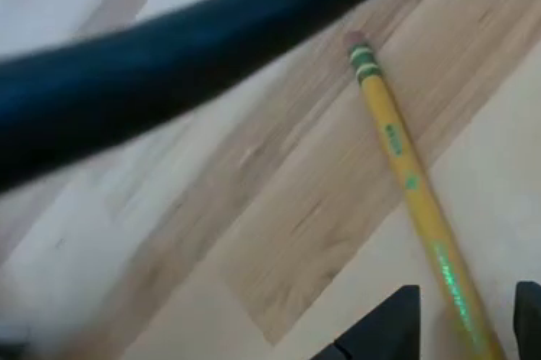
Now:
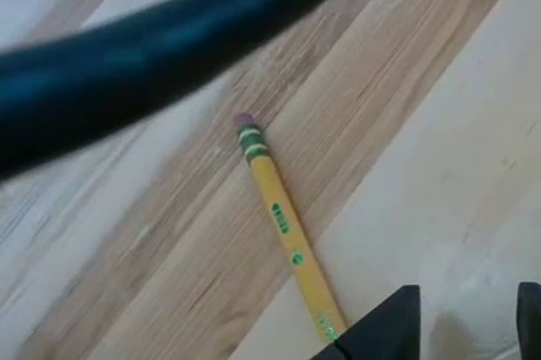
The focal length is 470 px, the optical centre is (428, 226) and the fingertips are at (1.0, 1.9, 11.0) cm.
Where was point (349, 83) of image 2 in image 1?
[472, 2]
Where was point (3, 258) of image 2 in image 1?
[118, 171]
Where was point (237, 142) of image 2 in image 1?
[348, 62]
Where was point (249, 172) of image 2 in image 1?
[360, 93]
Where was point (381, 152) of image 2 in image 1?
[504, 78]
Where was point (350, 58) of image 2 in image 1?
out of view
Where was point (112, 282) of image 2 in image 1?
[216, 201]
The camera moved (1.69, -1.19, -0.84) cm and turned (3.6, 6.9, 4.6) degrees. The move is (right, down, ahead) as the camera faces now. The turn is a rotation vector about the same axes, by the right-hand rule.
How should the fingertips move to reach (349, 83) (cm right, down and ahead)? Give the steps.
Match in image 1: (472, 2)
Lens distortion: small
Without the rotation = (472, 2) rotated by (-3.6, -6.9, -4.6) degrees = (398, 37)
Disparity in x = 398 − 349 = 49 px
Pixels from centre = 398 − 428 = -30 px
Depth = (focal length × move right − pixels from centre × move ahead) / disparity = (470 × 1.69 − (-30) × (-0.84)) / 49 = (794.3 − 25.2) / 49 = 769.1 / 49 = 15.7 cm
Right of the camera = (x − centre x) × depth / focal length = (349 − 428) × 15.7 / 470 = -2.6 cm
Down from the camera = (y − centre y) × depth / focal length = (83 − 226) × 15.7 / 470 = -4.8 cm
Offset = (right, down, depth) − fingertips = (-2.6, -4.8, 15.7) − (1.0, 1.9, 11.0) = (-3.6, -6.7, 4.7) cm
Would closing now pinch that exact spot? no
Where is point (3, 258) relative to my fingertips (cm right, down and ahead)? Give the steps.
Match in image 1: (118, 171)
Lens distortion: small
Without the rotation = (118, 171) rotated by (-3.6, -6.9, -4.6) degrees = (28, 227)
Disparity in y = 227 − 258 = -31 px
Pixels from centre = 227 − 226 = 1 px
Depth = (focal length × move down − pixels from centre × move ahead) / disparity = (470 × (-1.19) − 1 × (-0.84)) / (-31) = (-559.3 − (-0.84)) / (-31) = -558.46 / (-31) = 18.0 cm
Right of the camera ≈ -16.5 cm
Down from the camera ≈ 1.2 cm
Offset = (right, down, depth) − fingertips = (-16.5, 1.2, 18.0) − (1.0, 1.9, 11.0) = (-17.5, -0.7, 7.0) cm
Would closing now pinch that exact spot? no
